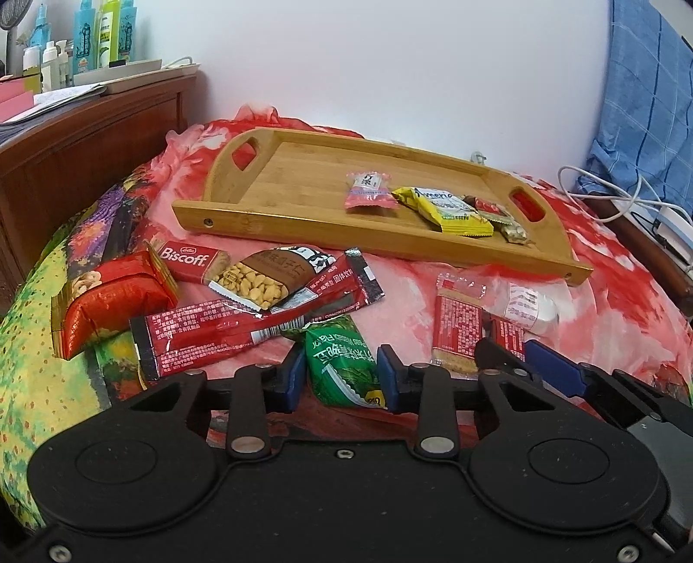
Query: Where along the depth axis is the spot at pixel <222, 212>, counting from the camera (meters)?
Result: 0.23 m.
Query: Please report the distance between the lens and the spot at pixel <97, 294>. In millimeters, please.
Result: 144 mm.
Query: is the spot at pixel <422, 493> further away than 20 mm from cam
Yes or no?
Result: Yes.
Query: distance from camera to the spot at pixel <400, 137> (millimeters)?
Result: 665 mm.
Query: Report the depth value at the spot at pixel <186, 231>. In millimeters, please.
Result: 247 mm.
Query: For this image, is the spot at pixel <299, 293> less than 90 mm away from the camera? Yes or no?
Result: No.
